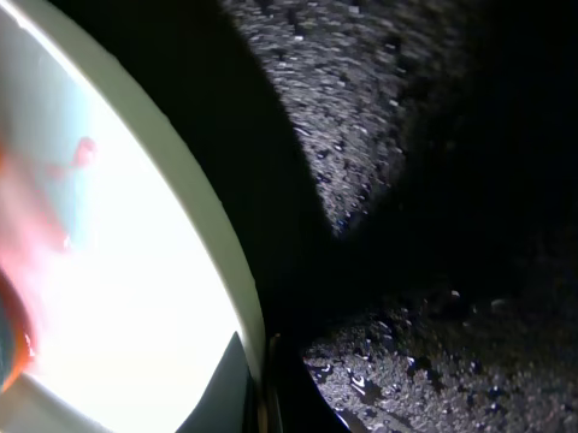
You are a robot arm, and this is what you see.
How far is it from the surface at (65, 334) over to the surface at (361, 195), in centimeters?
Roughly 11.7 centimeters in a straight line.

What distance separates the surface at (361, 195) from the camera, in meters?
It's 0.073 meters away.

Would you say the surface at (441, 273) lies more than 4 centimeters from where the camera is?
yes

